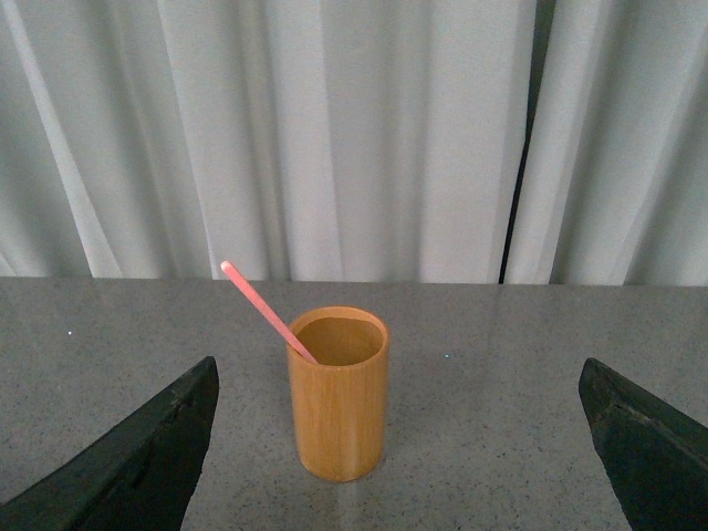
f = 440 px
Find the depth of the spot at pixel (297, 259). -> ~657 mm
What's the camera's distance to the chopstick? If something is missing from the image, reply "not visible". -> ~301 mm
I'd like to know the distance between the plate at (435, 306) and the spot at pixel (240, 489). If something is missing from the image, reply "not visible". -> not visible
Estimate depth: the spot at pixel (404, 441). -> ~407 mm
